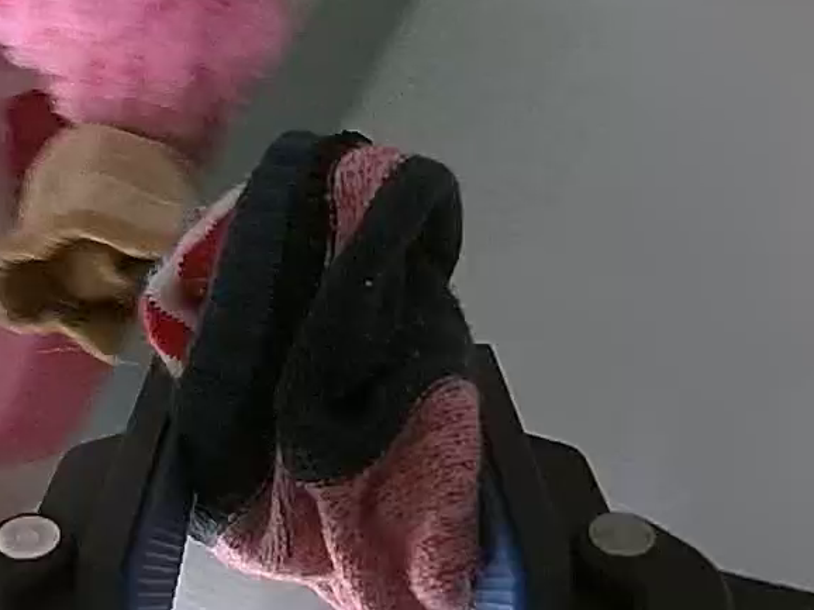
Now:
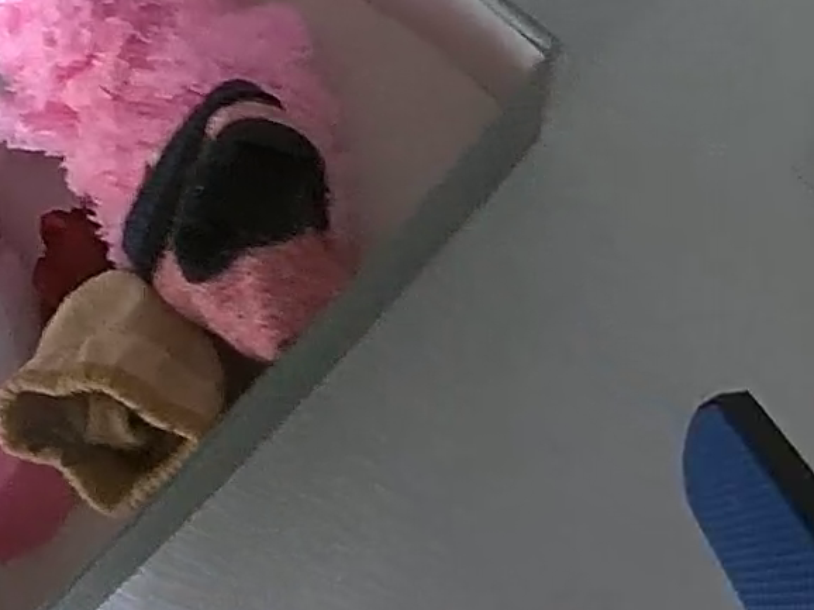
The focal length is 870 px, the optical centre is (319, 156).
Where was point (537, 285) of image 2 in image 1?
[493, 53]
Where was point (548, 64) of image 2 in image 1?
out of view
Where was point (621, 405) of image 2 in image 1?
[606, 155]
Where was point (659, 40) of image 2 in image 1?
out of view
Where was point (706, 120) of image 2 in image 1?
out of view
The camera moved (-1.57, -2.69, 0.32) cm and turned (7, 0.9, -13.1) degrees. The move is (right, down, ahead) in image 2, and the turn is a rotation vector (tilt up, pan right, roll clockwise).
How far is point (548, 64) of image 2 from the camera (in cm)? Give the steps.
In image 1: out of view, so can't triangulate
Depth by eye ≈ 18.0 cm
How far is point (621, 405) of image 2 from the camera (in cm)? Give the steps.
In image 1: (606, 155)
Lens distortion: too large to triangulate
Depth by eye ≈ 24.8 cm
